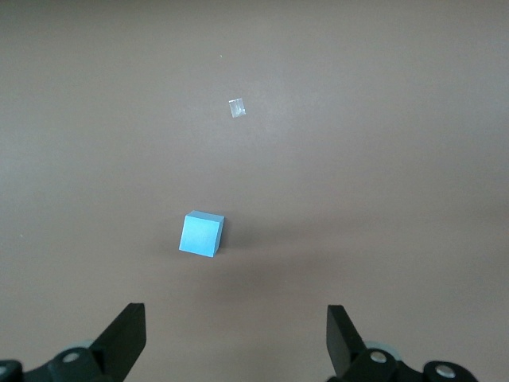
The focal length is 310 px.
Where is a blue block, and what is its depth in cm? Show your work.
Pixel: (202, 230)
Edges: (197, 253), (205, 213)
Apparent size = √((205 - 197)² + (253 - 213)²) = 41 px
Physical size ≈ 7.1 cm
Distance from the camera = focal length · physical size / apparent size = 310 · 7.1 / 41 = 53.7 cm
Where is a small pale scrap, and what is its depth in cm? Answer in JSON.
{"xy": [237, 107], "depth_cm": 54.3}
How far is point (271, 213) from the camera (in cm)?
56.9
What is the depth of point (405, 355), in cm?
60.1
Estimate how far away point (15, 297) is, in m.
0.604
